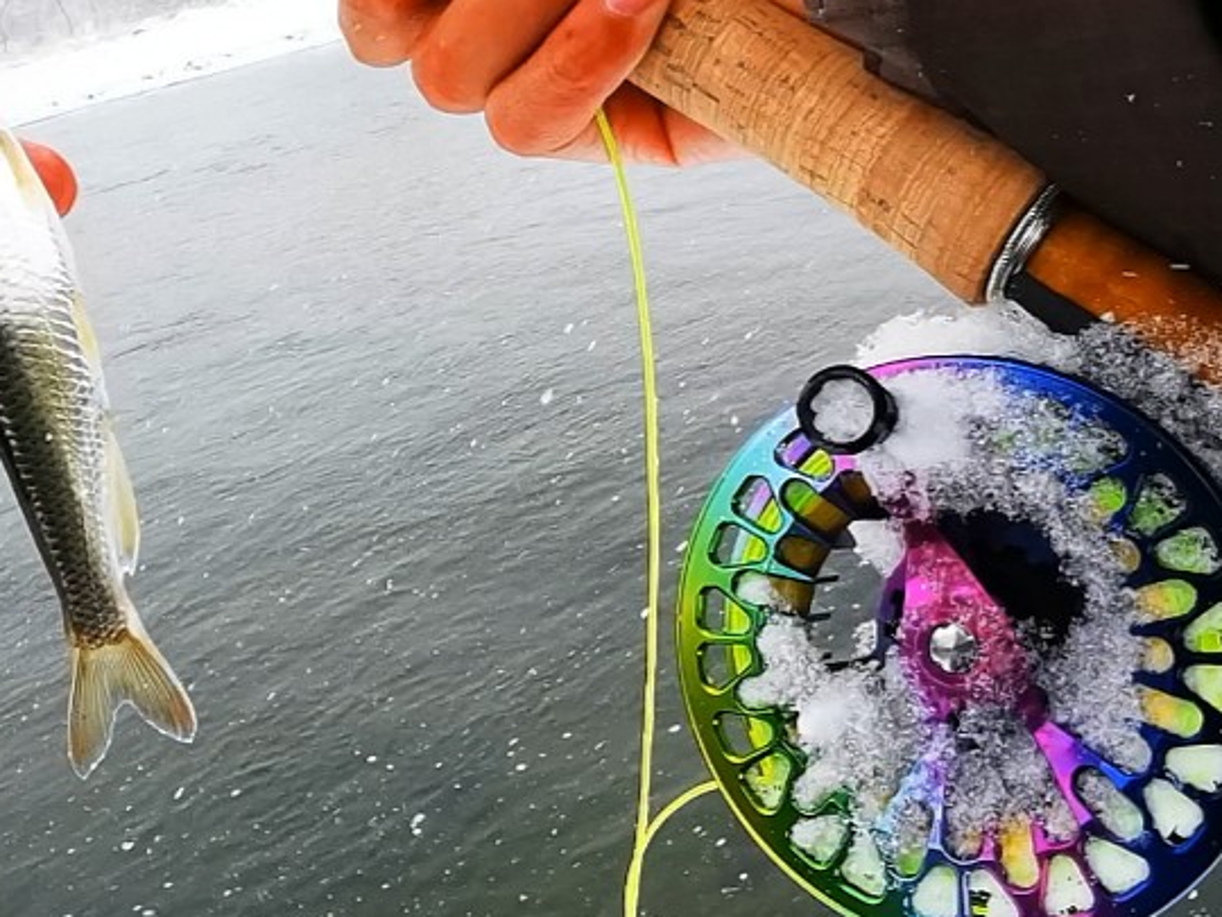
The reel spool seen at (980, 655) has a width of 3.8 inches.
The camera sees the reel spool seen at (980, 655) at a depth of 9.9 inches.
